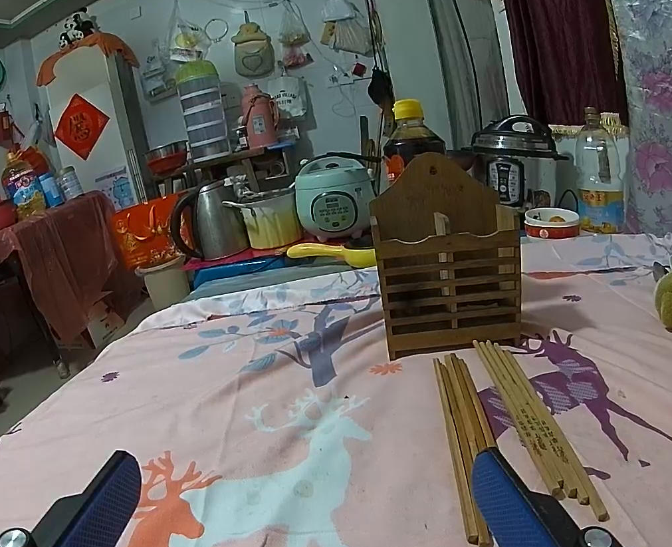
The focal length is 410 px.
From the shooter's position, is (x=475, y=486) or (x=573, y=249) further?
(x=573, y=249)

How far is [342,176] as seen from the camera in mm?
1014

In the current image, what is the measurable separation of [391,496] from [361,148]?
2.441 metres

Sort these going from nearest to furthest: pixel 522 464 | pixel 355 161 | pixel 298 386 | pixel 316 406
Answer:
pixel 522 464 → pixel 316 406 → pixel 298 386 → pixel 355 161

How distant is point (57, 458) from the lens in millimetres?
274

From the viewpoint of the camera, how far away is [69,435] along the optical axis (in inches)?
12.19

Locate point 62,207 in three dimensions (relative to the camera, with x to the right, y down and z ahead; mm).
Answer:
(-1255, -357, 1586)

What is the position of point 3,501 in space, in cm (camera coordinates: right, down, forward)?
(-27.1, 17.3, 21.0)

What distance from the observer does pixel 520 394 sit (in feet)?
0.961

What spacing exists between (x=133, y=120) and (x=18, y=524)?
102.43 inches

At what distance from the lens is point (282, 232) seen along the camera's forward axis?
1106mm

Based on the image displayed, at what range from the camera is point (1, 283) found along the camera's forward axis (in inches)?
53.57

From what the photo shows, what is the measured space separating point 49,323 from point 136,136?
4.602ft

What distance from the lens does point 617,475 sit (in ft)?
0.620

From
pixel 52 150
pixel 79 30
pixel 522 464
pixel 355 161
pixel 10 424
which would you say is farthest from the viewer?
pixel 52 150

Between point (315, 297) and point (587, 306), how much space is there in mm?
379

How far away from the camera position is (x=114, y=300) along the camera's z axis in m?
2.011

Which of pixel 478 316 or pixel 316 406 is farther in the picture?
pixel 478 316

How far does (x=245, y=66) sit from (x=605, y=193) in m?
2.179

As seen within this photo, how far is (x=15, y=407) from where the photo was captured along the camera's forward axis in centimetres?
136.9

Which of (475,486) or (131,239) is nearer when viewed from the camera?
(475,486)

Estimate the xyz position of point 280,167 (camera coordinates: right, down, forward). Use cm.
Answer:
(-30.0, -60.1, 223.7)

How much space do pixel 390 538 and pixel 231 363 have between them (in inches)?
11.34
